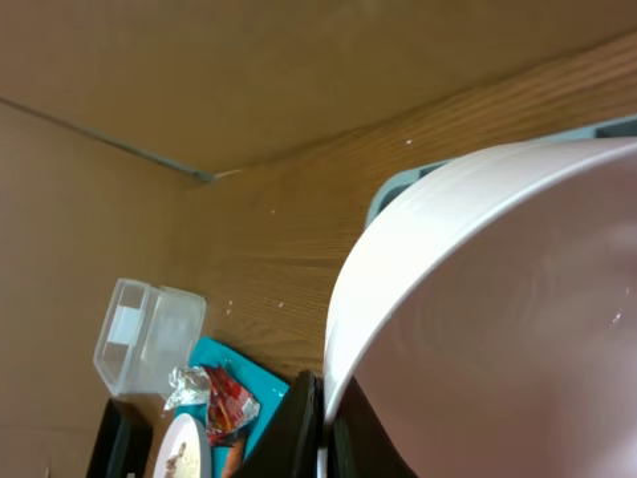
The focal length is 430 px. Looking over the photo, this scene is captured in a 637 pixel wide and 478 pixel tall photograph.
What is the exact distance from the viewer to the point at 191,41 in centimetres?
41.8

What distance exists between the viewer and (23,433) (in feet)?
3.103

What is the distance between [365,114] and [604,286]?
1.210ft

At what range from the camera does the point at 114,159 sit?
1012mm

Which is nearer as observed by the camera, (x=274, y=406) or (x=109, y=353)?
(x=274, y=406)

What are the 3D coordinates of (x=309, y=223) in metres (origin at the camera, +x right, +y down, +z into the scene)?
(-0.011, -0.019, 0.538)

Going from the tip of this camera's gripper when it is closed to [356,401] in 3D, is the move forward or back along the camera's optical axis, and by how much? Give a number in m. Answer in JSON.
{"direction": "back", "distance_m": 0.018}

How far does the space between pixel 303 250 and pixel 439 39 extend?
0.290m

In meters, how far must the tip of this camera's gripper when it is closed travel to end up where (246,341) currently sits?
0.510

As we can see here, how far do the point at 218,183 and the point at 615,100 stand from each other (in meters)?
0.743

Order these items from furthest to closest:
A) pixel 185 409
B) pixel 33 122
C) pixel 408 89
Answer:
pixel 33 122, pixel 185 409, pixel 408 89

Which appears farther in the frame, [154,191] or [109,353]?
[154,191]

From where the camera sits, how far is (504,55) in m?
0.317

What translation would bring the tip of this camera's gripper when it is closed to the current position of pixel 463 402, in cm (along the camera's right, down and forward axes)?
(4.9, 2.1, 5.1)

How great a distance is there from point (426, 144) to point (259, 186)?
36.2 centimetres

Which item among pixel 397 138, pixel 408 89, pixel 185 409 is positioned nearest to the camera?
pixel 408 89

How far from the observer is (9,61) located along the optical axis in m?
0.613

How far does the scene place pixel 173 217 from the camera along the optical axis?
1097mm

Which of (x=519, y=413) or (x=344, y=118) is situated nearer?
(x=519, y=413)

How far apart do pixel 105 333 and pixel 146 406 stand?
20.9cm

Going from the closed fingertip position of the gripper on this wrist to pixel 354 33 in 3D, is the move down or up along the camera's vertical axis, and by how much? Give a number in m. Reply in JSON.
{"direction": "up", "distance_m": 0.197}

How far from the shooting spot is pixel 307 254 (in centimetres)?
52.0

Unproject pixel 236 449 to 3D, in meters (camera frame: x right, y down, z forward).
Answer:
(-0.095, 0.246, 0.503)

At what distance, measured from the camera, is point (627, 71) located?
10.45 inches

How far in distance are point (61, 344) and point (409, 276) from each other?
3.626 ft

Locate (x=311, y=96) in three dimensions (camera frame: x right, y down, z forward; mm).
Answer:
(-8, -154, 464)

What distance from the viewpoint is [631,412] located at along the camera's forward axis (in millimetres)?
136
